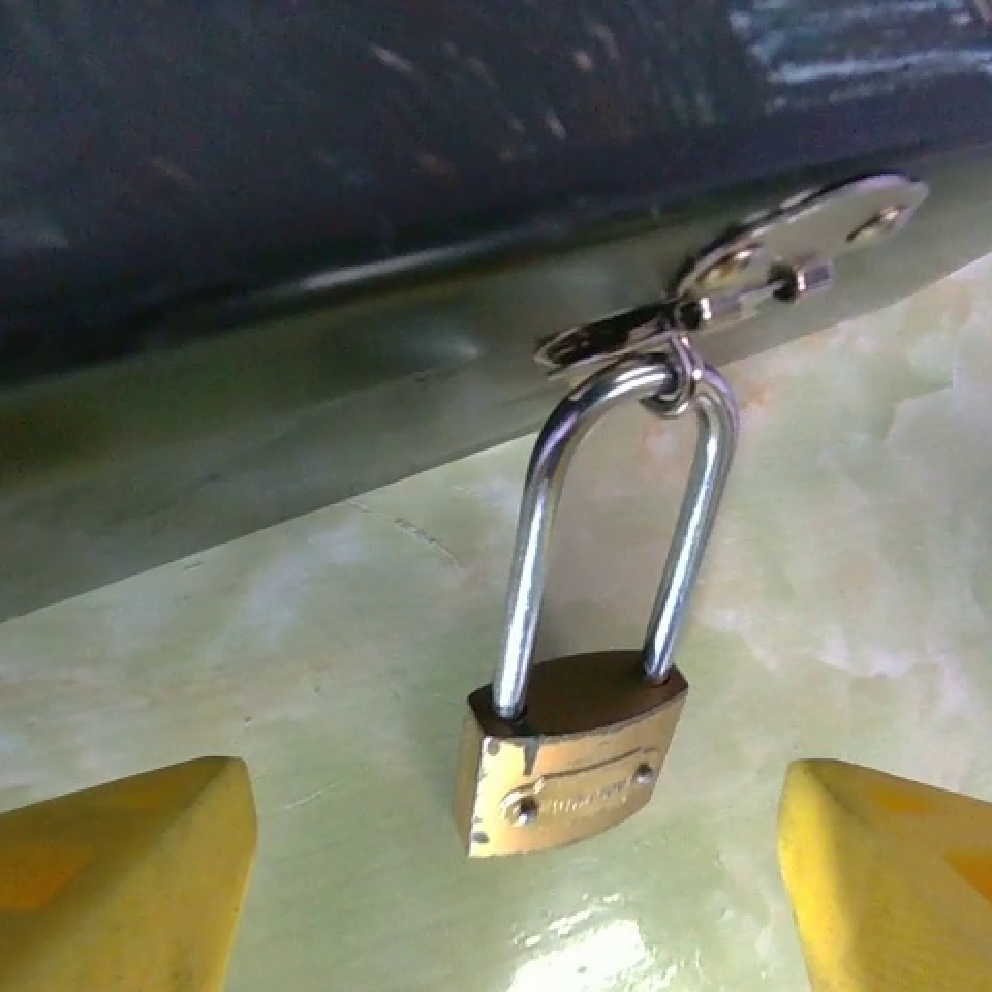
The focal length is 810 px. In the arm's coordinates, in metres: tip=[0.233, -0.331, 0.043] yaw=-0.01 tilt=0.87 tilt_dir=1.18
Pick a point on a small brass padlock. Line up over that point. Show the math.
Small brass padlock: pixel (569, 755)
Spot straight below the gripper: (501, 748)
Gap right in the picture ≈ 0.009 m
Gap up in the picture ≈ -0.001 m
Picture right, in the arm's axes = (cos(yaw), sin(yaw)) = (cos(-0.01), sin(-0.01)) = (1.000, -0.010)
Picture up, in the arm's axes = (-sin(yaw), cos(yaw)) = (0.010, 1.000)
Move = gap right · picture right + gap up · picture up = 0.009 · (1.000, -0.010) + (-0.001) · (0.010, 1.000) = (0.009, -0.001) m
Goal = tip + move = (0.233, -0.331) + (0.009, -0.001) = (0.242, -0.332) m
Length of the move = √(0.009² + (-0.001)²) = 0.009 m
Lined up before moving (within 0.02 m)? 0.009 < 0.02, so yes
